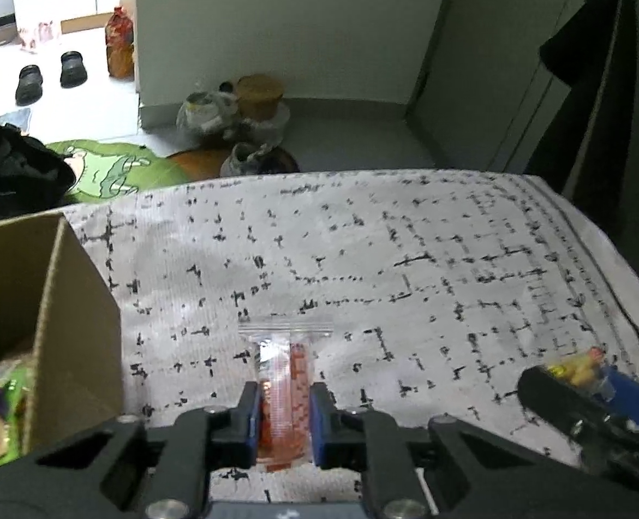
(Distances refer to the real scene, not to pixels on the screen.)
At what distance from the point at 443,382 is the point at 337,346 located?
0.068m

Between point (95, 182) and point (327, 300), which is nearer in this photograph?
point (327, 300)

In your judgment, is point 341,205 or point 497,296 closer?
point 497,296

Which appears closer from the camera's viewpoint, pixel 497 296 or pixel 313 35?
pixel 497 296

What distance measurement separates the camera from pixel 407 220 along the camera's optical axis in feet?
1.017

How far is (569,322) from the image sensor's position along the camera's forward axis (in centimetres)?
27.6

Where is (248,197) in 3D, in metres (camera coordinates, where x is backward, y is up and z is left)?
(-0.309, 0.049, 0.054)

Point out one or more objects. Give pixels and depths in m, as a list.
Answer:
- cardboard box (73,314): 0.136 m
- yellow packet (575,369): 0.161 m
- patterned cloth (400,270): 0.276 m

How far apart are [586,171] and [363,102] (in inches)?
40.94

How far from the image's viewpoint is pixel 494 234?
0.321m

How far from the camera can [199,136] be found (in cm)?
104.3

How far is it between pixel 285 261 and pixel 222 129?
88.5cm

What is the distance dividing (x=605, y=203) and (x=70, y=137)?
4.327 ft

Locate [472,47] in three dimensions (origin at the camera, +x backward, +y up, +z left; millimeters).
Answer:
(-1039, 642, -467)

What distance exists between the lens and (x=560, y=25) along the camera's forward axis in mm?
729

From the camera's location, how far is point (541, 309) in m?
0.277

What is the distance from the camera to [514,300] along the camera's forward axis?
27.8cm

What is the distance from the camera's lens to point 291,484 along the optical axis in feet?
0.593
